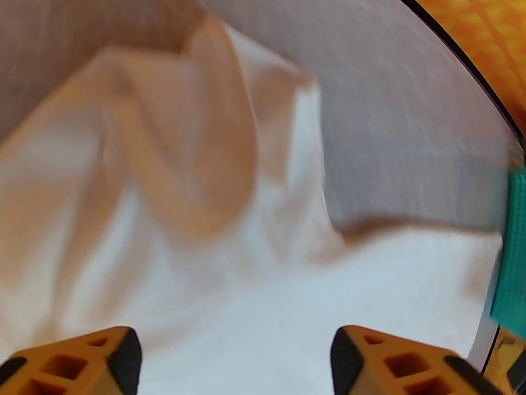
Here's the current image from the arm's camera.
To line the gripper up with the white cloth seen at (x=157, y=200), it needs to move 0.025 m to the left.
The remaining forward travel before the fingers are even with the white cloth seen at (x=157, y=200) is 0.072 m.
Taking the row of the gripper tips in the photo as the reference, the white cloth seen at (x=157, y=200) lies above it.
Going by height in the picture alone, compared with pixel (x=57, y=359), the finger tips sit higher.
